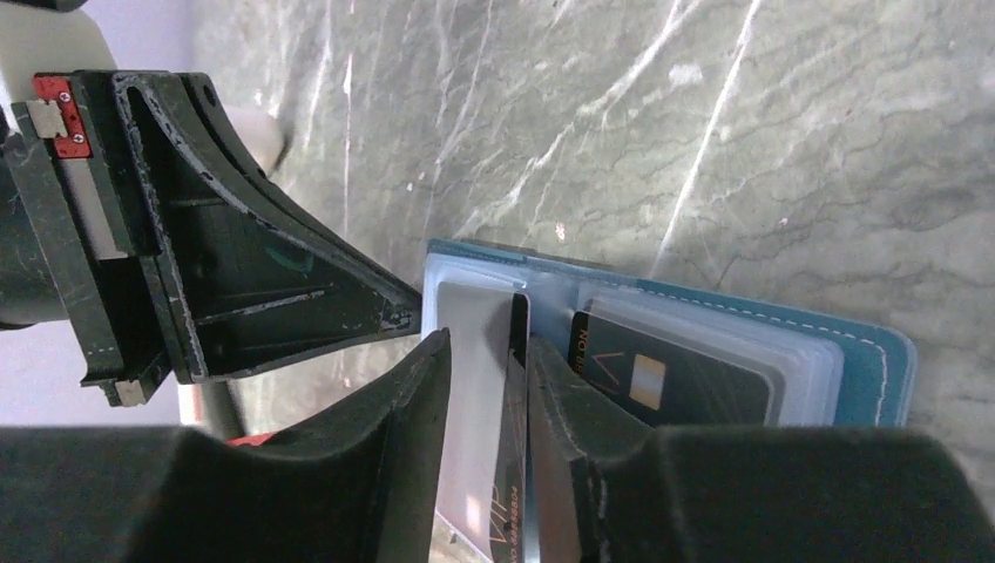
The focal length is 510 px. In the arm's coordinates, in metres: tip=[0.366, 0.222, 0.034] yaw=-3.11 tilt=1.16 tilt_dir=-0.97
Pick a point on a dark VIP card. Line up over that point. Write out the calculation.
Dark VIP card: pixel (671, 386)
Going straight down, the gripper lands at: (498, 341)
Offset right in the image ≈ 0.057 m
Offset up in the image ≈ -0.005 m
Image right, in the arm's axes = (cos(yaw), sin(yaw)) = (cos(-3.11), sin(-3.11)) = (-1.000, -0.032)
Image up, in the arm's axes = (-sin(yaw), cos(yaw)) = (0.032, -1.000)
Move = offset right × image right + offset up × image up = 0.057 × (-1.000, -0.032) + (-0.005) × (0.032, -1.000) = (-0.057, 0.003) m
New position = tip + move = (0.366, 0.222) + (-0.057, 0.003) = (0.309, 0.225) m
Distance to move = √((-0.057)² + 0.003²) = 0.057 m
Lined up to begin with (within 0.02 m)? 0.057 ≥ 0.02, so no
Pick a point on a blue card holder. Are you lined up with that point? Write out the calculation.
Blue card holder: pixel (557, 284)
Going straight down, the gripper lands at: (498, 341)
Offset right in the image ≈ 0.019 m
Offset up in the image ≈ 0.017 m
Image right, in the arm's axes = (cos(yaw), sin(yaw)) = (cos(-3.11), sin(-3.11)) = (-1.000, -0.032)
Image up, in the arm's axes = (-sin(yaw), cos(yaw)) = (0.032, -1.000)
Move = offset right × image right + offset up × image up = 0.019 × (-1.000, -0.032) + 0.017 × (0.032, -1.000) = (-0.018, -0.018) m
New position = tip + move = (0.366, 0.222) + (-0.018, -0.018) = (0.348, 0.204) m
Distance to move = √((-0.018)² + (-0.018)²) = 0.025 m
Lined up (within 0.02 m)? 0.025 ≥ 0.02, so no
